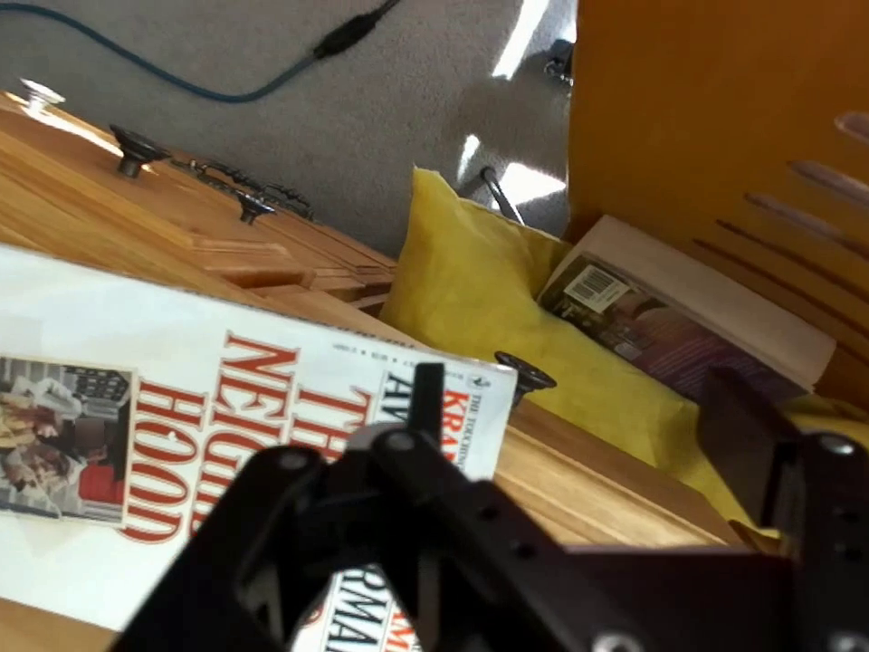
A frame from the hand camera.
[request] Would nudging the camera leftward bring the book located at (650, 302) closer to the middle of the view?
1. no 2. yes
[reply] 1. no
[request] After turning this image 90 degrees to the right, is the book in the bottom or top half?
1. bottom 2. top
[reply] 1. bottom
